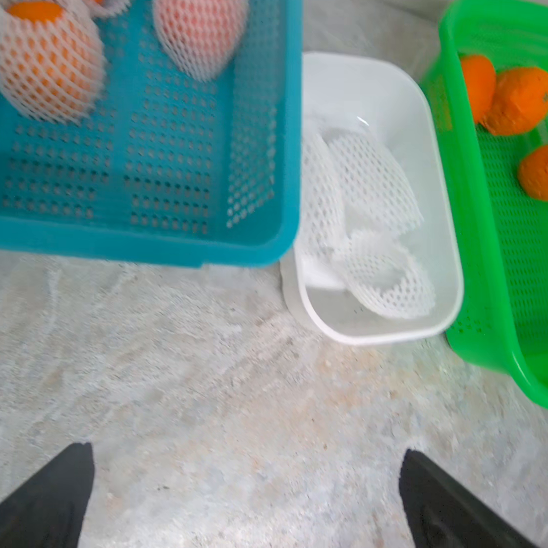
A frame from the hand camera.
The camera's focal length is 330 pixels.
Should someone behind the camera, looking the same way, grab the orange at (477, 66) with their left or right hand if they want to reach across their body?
left
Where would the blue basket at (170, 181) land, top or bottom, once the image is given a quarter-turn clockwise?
top
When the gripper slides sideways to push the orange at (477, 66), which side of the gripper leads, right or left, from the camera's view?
right
